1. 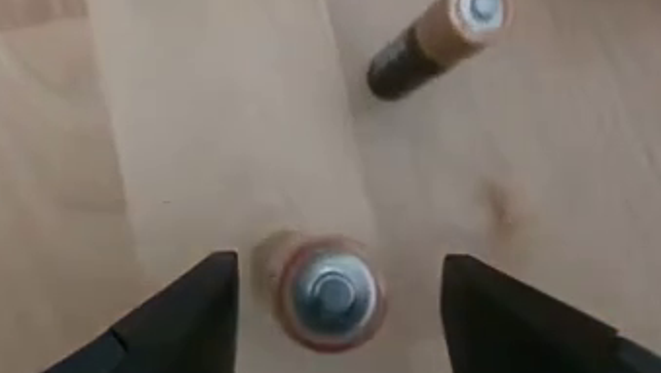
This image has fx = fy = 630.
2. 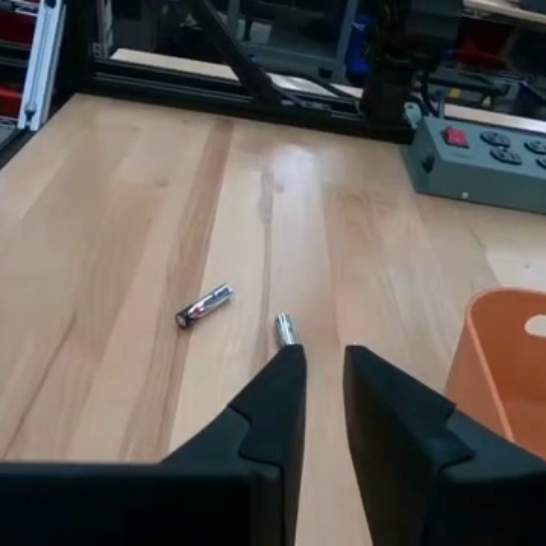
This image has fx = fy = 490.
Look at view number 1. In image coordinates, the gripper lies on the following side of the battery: left.
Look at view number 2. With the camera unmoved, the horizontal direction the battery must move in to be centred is right.
